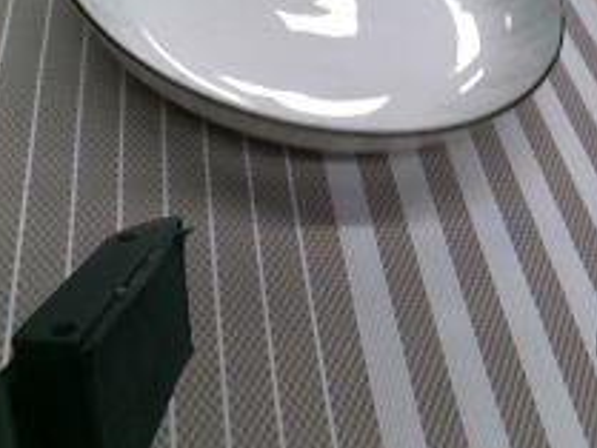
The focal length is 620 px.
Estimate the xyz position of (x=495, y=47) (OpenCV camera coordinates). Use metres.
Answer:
(0.075, -0.068, 0.231)

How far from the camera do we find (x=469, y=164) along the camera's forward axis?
0.211m

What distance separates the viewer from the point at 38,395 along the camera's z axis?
0.067 metres

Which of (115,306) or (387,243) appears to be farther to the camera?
(387,243)

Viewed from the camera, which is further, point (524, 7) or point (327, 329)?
point (524, 7)

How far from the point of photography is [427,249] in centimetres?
18.8

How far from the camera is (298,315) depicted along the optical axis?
0.169 meters

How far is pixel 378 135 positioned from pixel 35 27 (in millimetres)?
128

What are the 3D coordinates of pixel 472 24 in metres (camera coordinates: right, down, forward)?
(0.070, -0.080, 0.244)

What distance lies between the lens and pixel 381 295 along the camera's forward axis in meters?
0.176

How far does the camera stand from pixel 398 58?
0.775ft

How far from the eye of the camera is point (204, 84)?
0.206m

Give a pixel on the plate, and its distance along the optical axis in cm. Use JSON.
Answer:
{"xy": [309, 1], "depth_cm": 24.7}

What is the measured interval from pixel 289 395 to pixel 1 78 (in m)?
0.135

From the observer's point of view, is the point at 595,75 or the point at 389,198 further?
the point at 595,75

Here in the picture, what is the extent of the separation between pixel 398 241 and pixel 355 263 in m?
0.017

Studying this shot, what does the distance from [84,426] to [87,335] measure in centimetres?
1.0

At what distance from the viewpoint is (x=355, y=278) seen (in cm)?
17.8
